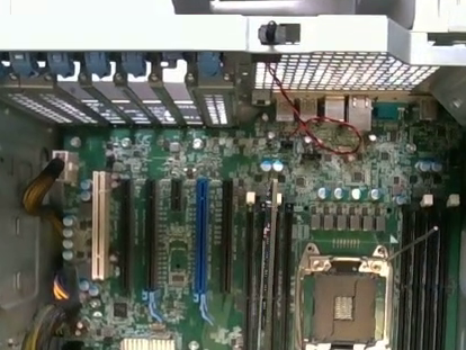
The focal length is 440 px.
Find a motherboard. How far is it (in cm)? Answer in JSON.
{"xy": [248, 256], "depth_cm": 35.9}
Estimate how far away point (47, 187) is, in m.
0.298
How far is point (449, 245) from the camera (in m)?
0.354
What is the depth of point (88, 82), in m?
0.253
